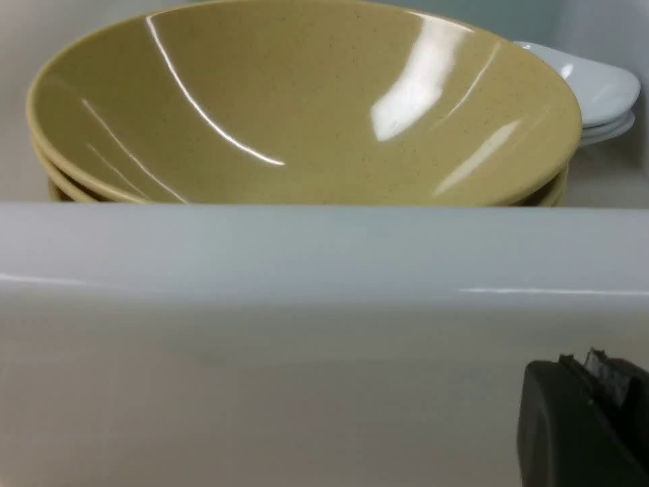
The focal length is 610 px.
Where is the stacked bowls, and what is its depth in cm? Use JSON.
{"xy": [292, 101], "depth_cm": 34.0}
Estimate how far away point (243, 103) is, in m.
0.33
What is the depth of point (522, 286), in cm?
12.4
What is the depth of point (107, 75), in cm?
28.4
